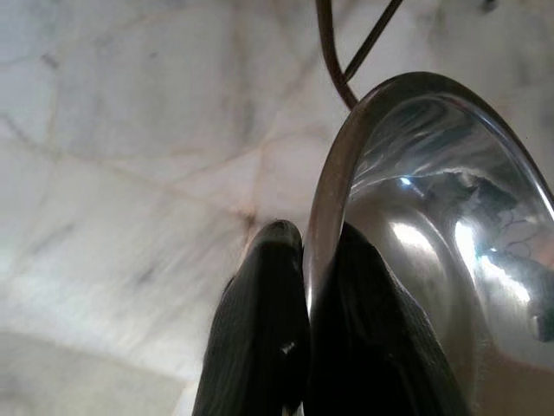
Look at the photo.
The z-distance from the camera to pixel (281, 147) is 0.69 m.
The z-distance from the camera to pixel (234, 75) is 0.70 m.
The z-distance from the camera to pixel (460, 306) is 0.17 m.
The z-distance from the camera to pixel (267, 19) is 0.75 m.
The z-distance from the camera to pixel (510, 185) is 0.17 m.
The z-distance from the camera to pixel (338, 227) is 0.08 m.
